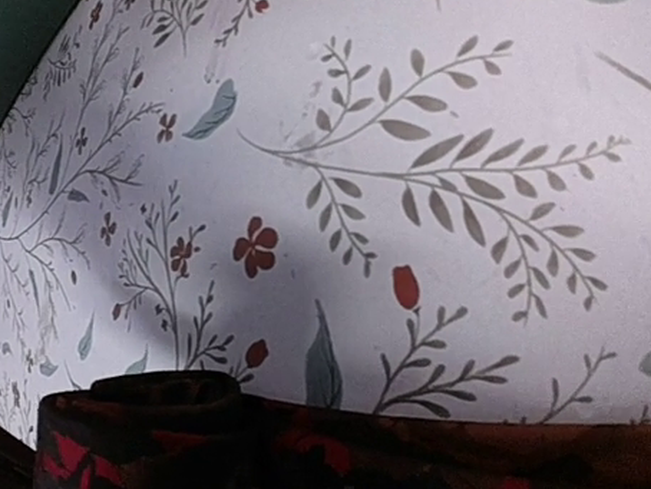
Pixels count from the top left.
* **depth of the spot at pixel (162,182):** 17 cm
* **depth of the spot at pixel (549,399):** 8 cm
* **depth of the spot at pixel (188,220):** 16 cm
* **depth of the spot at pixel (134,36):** 20 cm
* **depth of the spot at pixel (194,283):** 15 cm
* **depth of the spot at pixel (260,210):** 13 cm
